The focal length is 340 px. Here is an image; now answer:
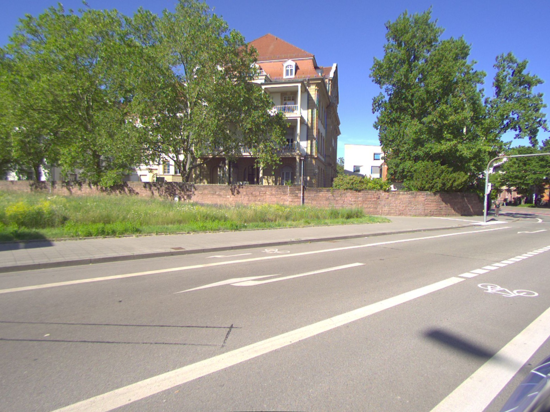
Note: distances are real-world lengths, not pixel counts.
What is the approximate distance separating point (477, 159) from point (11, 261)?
34.9 m

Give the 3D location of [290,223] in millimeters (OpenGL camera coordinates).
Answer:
(734, -824, -16633)

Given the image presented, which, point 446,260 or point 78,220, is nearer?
point 446,260

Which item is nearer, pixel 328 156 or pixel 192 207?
pixel 192 207

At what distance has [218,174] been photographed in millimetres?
42745

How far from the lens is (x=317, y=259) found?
9.04 metres

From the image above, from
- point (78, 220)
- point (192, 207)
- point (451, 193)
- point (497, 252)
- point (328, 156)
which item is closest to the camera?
point (497, 252)

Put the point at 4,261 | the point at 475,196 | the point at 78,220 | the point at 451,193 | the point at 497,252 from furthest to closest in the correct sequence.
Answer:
the point at 475,196 → the point at 451,193 → the point at 78,220 → the point at 497,252 → the point at 4,261

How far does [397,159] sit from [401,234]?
4212 cm

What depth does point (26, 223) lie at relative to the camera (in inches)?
428

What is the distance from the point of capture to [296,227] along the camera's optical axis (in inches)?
629

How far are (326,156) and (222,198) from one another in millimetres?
25855

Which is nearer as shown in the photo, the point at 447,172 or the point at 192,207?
the point at 192,207

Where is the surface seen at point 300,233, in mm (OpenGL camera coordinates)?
(1075, -1091, -14151)

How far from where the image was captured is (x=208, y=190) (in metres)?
31.7

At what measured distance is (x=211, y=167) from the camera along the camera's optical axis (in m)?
45.7

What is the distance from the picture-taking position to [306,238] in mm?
12770

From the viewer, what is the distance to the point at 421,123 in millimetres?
32236

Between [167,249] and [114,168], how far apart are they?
28.2 m

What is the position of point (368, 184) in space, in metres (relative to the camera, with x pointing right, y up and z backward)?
(8.35, 1.85, -30.71)

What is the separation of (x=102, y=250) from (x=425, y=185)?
101ft

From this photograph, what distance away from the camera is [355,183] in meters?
30.1

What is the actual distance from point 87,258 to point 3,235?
3.46 m
